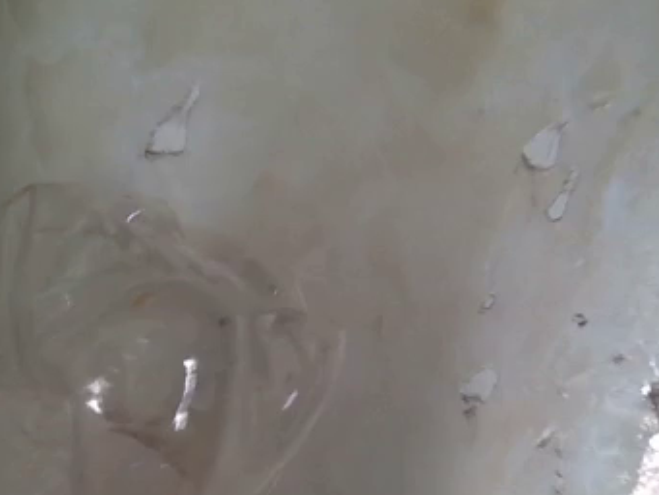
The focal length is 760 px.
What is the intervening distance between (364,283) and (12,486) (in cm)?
7.7

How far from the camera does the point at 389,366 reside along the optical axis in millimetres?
150

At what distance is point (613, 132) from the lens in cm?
15.1

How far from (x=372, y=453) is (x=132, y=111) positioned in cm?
8.2

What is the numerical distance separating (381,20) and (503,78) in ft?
0.085

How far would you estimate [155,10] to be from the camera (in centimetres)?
15.0

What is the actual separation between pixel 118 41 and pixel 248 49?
2.5 cm

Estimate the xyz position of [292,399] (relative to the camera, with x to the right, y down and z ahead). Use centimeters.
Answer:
(-0.7, 3.0, 14.9)

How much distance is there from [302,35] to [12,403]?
88 millimetres

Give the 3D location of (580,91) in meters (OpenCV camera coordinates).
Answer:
(0.048, -0.030, 0.151)

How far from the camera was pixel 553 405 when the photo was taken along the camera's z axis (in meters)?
0.150

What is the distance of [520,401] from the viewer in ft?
0.491

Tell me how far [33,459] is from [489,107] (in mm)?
104

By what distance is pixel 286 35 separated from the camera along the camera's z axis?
151mm

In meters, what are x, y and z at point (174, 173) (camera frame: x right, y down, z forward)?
(-0.030, -0.014, 0.150)

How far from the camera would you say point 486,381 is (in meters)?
0.150

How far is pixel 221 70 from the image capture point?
150 millimetres

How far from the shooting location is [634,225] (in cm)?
15.1
